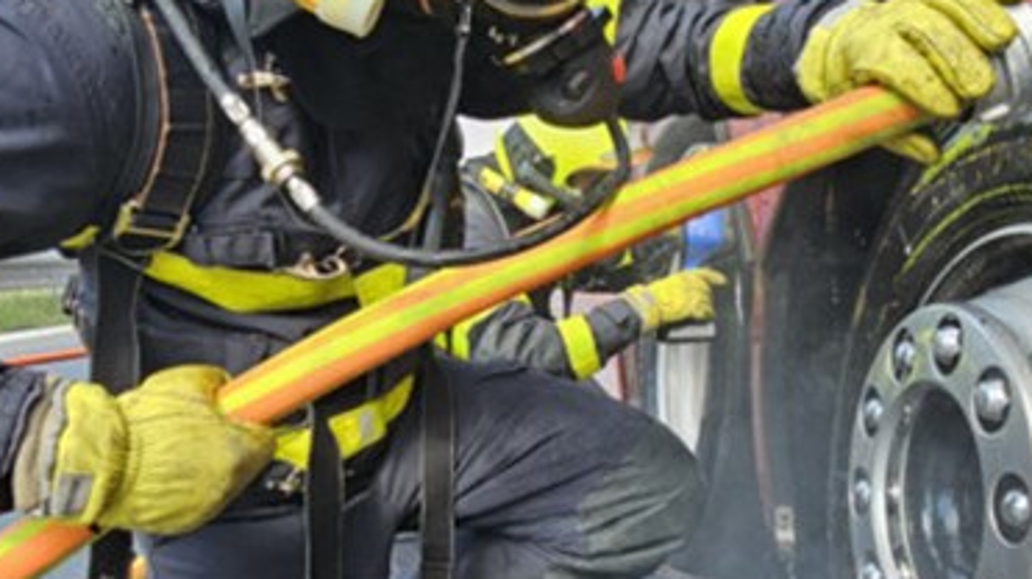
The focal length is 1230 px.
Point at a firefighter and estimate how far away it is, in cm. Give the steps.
Pixel: (535, 199)
Edges: (496, 137), (613, 357)
Apparent size = √((613 − 496)² + (357 − 137)²) = 249 px
Actual size ≈ 47.2 cm
Distance = focal length × actual size / apparent size = 1230 × 47.2 / 249 = 233.2 cm
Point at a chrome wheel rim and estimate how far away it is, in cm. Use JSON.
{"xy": [1030, 510], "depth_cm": 102.8}
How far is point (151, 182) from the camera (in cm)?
129.3
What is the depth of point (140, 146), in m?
1.293
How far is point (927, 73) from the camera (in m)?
1.176
